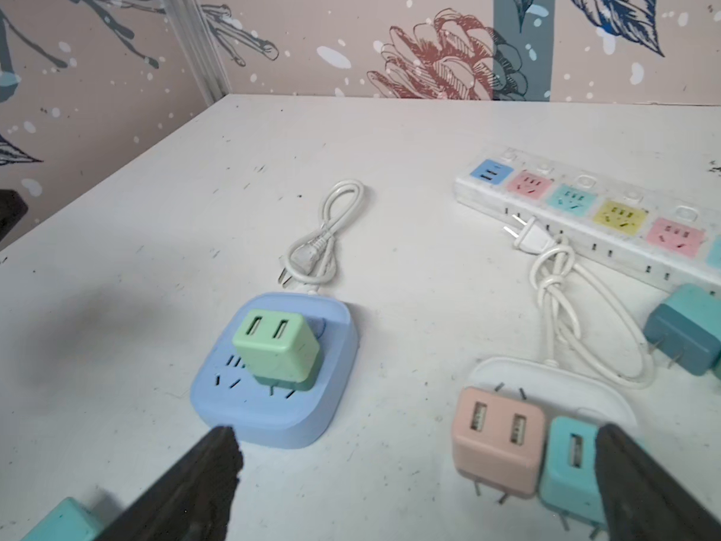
1. To move the view from the blue socket block seen at (691, 329) over to the green plug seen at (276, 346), should the frame pan right or left?
left
2. Filling the blank in 'the green plug is to the ___ of the blue socket block seen at (691, 329)', which word makes it false, right or left?
right
3. If this photo were rotated 90 degrees counterclockwise, would the long white power strip end up nearer the bottom or top?
top
4. Sliding a ruler held flat across the picture from its bottom edge upward, which of the green plug or the long white power strip does the ruler reach first?
the green plug
